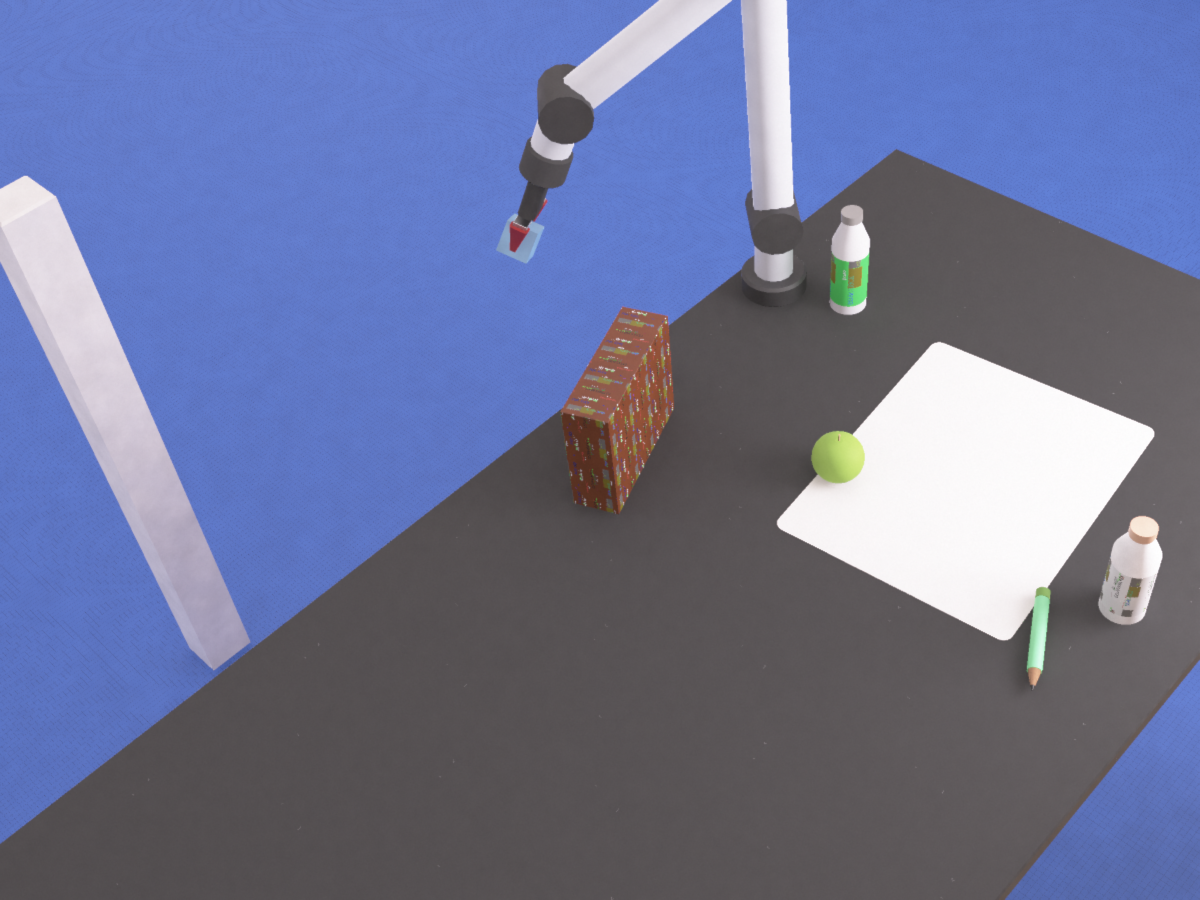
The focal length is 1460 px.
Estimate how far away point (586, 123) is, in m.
1.903
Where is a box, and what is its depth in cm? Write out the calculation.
Pixel: (618, 409)
Edges: (573, 494), (665, 316)
Apparent size = sqrt((665 - 573)^2 + (494 - 316)^2) = 200 px
Physical size ≈ 25.9 cm
Depth = focal length * physical size / apparent size = 1460 * 25.9 / 200 = 189.1 cm
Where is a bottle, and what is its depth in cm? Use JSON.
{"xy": [849, 263], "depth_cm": 204.6}
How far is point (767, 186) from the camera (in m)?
2.004
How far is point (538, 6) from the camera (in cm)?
460.3
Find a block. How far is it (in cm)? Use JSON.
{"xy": [526, 243], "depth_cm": 205.6}
